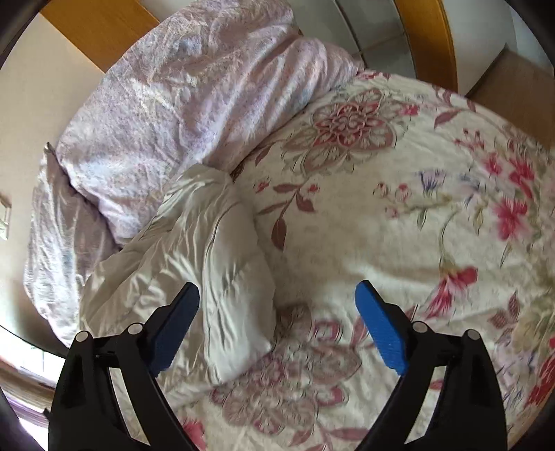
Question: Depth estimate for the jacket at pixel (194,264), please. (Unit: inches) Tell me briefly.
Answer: The distance from the camera to the jacket at pixel (194,264) is 6.7 inches.

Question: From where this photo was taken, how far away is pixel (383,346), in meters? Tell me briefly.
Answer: Pixel (383,346) sits 0.070 meters from the camera.

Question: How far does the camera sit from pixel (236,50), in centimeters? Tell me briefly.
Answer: From where the picture was taken, pixel (236,50) is about 25.1 centimeters away.

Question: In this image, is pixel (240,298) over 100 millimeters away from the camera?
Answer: Yes

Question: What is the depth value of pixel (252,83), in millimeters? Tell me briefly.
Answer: Pixel (252,83) lies at roughly 262 millimeters from the camera.

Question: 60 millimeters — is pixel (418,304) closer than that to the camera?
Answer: No

